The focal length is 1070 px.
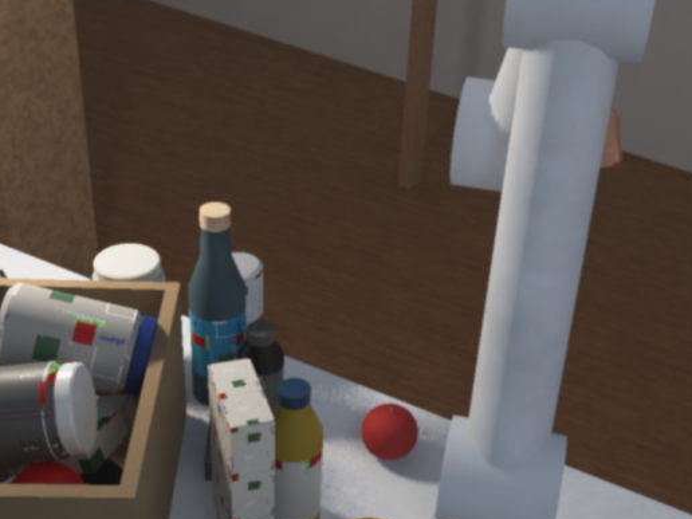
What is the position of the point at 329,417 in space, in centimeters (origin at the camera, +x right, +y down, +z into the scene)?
(-1.8, 17.3, 116.3)

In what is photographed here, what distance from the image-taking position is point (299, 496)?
3.237 feet

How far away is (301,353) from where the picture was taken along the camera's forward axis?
8.412ft

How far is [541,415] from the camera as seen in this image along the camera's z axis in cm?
88.6

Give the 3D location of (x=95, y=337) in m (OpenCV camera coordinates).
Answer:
(-0.221, 0.069, 0.950)

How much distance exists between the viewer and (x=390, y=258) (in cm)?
295.1

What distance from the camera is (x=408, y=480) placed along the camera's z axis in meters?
1.084

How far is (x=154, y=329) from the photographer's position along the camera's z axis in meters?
0.974

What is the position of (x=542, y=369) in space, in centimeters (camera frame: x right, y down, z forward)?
(16.0, 9.0, 86.6)

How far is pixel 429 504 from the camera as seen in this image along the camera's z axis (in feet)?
3.464

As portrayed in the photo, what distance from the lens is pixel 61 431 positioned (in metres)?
0.872

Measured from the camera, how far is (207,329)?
3.659 feet
